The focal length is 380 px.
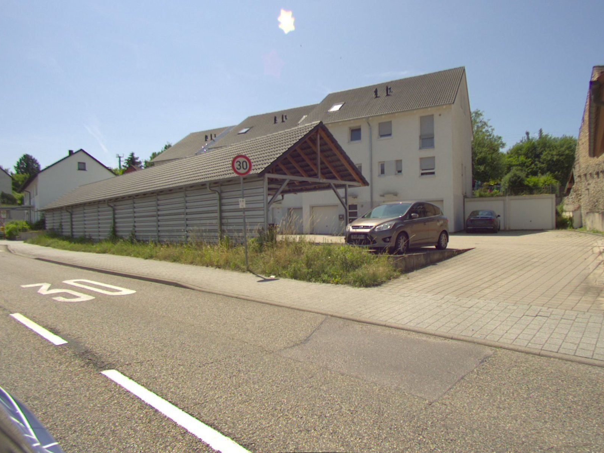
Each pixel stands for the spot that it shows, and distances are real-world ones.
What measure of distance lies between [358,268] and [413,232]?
9.44 ft

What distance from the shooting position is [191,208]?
16284 mm

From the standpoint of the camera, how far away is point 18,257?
2035cm

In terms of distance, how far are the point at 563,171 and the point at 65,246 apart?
80.9 meters

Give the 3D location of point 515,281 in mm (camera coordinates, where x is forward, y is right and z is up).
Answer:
(7647, 4452, -1118)

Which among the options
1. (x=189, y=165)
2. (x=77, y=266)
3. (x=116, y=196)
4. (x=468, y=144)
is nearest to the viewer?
(x=77, y=266)

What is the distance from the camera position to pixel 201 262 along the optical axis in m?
12.8

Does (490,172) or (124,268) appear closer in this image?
(124,268)

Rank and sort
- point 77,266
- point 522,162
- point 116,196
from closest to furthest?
point 77,266, point 116,196, point 522,162

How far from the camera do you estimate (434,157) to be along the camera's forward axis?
2474cm

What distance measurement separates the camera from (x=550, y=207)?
25.5 meters

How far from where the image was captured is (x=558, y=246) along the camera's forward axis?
1322 cm

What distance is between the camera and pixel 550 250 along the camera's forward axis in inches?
485

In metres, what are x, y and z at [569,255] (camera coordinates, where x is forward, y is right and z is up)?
(10.96, 8.03, -0.85)

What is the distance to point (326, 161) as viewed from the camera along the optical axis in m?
16.5

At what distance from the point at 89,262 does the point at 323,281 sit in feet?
35.2

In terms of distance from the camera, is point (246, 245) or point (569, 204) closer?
point (246, 245)

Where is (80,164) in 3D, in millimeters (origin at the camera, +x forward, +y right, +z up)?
(45226, -25891, 7045)

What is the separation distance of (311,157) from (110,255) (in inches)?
416

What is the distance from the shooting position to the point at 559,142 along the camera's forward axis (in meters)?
71.4

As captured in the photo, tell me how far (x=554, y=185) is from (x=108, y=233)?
111 ft

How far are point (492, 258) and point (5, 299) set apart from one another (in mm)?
12283
